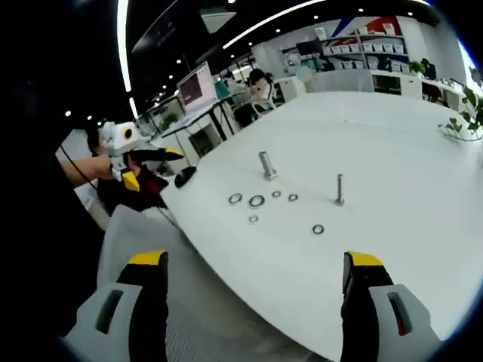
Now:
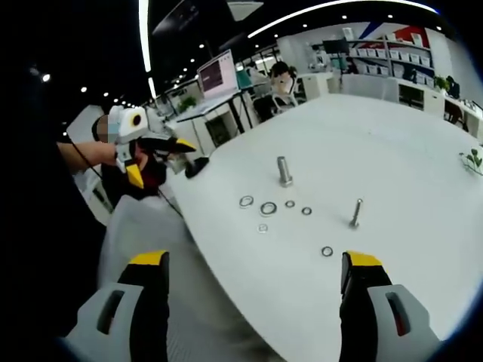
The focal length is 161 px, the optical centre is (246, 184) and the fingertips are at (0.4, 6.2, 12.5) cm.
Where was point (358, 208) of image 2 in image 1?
[340, 184]
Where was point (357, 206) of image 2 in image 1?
[339, 182]
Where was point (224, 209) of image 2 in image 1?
[215, 208]
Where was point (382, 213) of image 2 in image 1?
[366, 189]
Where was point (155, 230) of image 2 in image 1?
[151, 236]
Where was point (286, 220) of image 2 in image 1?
[274, 209]
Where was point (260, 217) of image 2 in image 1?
[249, 210]
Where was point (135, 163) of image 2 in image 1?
[130, 170]
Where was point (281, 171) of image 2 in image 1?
[265, 165]
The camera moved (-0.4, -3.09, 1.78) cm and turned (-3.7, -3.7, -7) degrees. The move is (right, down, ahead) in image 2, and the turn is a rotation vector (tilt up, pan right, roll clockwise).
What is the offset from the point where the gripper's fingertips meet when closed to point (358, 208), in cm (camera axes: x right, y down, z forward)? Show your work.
Match in image 1: (340, 184)
Lens distortion: too large to triangulate
Depth ≈ 19.1 cm
Right of the camera ≈ 16.1 cm
Down from the camera ≈ 3.4 cm
From the fingertips = (right, down, depth) - fingertips = (16.1, 3.4, 19.1) - (0.4, 6.2, 12.5) = (15.7, -2.8, 6.6) cm
Would closing now pinch that exact spot? no
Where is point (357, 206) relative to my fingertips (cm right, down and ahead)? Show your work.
Match in image 1: (339, 182)
Lens distortion: too large to triangulate
Depth ≈ 19.2 cm
Right of the camera ≈ 16.0 cm
Down from the camera ≈ 3.1 cm
From the fingertips = (right, down, depth) - fingertips = (16.0, 3.1, 19.2) - (0.4, 6.2, 12.5) = (15.6, -3.1, 6.7) cm
Would closing now pinch that exact spot? no
